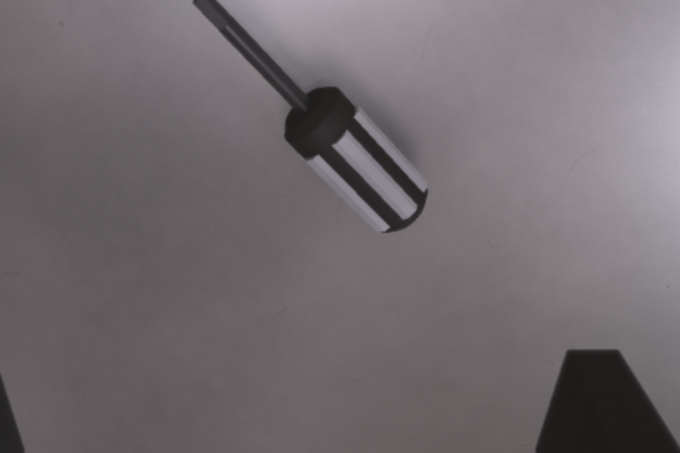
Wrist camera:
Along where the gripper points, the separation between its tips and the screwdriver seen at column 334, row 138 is 0.109 metres.
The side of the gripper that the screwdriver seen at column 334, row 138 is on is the right.
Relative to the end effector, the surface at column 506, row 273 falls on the right.
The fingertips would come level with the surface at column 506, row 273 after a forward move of 0.131 metres.
